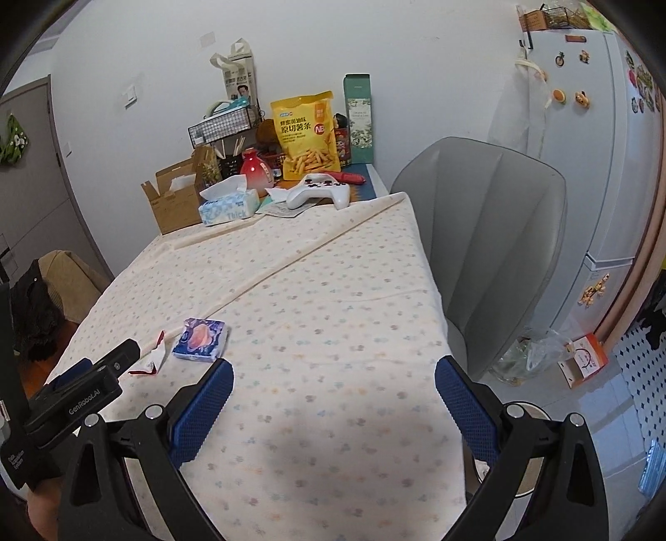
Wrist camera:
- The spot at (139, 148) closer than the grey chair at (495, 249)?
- no
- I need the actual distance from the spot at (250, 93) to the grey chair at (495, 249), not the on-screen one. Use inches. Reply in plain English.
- My estimate is 37.0in.
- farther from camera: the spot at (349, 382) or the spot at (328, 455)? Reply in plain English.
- My answer is the spot at (349, 382).
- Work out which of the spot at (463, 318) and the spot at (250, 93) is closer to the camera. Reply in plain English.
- The spot at (463, 318) is closest.
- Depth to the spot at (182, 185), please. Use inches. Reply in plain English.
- About 22.1in from the camera.
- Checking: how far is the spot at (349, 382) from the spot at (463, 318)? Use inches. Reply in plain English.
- Close to 19.0in.
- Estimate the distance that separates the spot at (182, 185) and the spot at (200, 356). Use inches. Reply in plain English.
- roughly 20.4in
